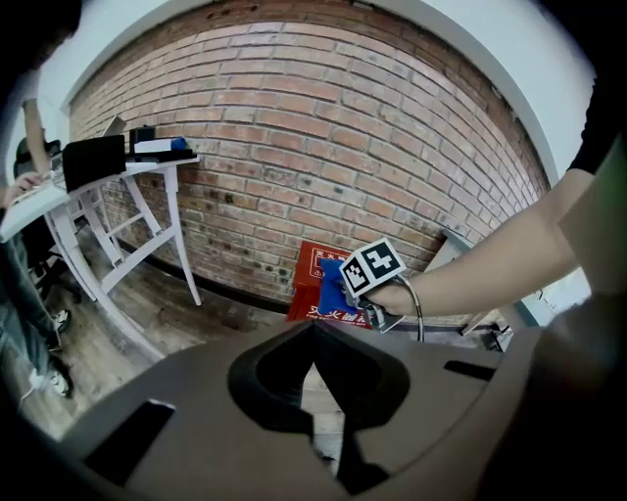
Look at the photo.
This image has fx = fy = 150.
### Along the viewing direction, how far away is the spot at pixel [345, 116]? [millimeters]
Roughly 351 millimeters from the viewpoint.

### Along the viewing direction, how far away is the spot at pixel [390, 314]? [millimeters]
Roughly 261 millimeters from the viewpoint.

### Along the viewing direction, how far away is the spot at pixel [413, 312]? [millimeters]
Roughly 214 millimeters from the viewpoint.

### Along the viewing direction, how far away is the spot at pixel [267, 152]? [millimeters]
Roughly 417 millimeters from the viewpoint.

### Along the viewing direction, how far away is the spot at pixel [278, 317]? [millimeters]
Roughly 839 millimeters from the viewpoint.

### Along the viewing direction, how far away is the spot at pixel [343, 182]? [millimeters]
Roughly 462 millimeters from the viewpoint.

